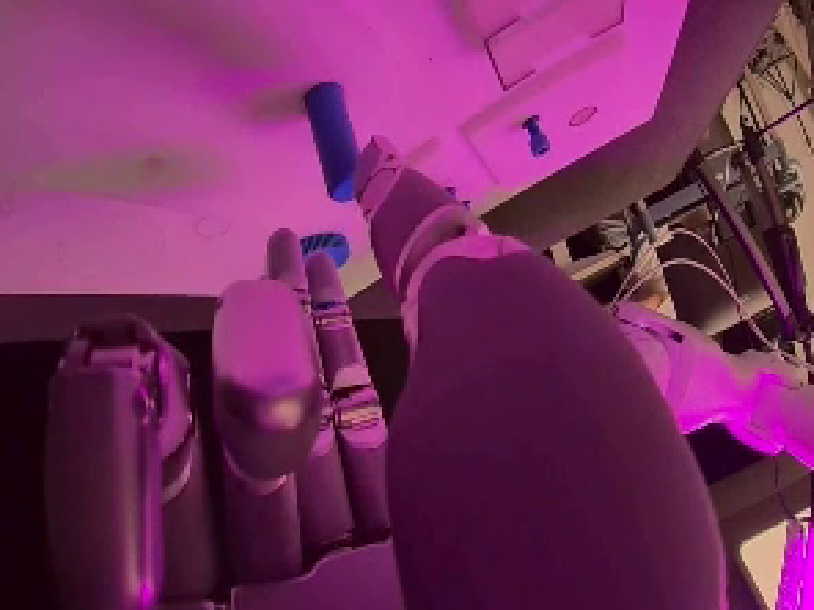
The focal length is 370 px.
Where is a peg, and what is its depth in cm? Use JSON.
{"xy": [331, 141], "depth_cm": 13.0}
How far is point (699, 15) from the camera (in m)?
0.175
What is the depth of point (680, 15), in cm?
16.9
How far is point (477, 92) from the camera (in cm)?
19.1
